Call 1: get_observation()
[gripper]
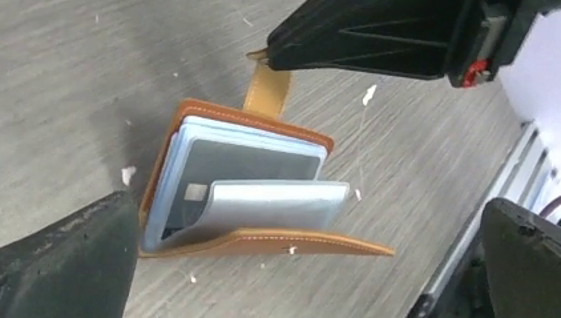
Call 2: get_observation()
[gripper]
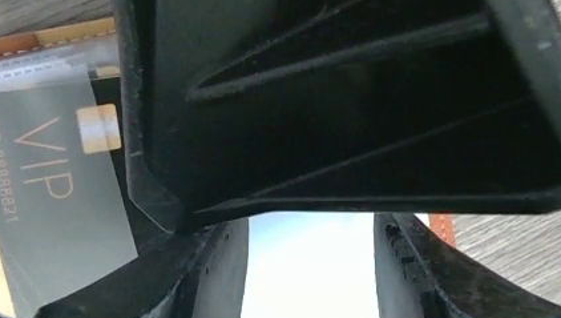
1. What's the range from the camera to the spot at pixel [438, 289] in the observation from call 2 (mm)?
83 mm.
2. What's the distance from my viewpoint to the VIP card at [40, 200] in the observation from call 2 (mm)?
136 mm.
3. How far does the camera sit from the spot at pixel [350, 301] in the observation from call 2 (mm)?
173 mm.
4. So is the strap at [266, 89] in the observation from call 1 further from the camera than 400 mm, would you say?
Nope.
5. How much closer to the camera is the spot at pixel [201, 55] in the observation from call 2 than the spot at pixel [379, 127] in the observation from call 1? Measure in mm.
380 mm.
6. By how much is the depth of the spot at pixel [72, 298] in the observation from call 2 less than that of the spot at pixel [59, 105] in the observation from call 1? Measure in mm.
187 mm.
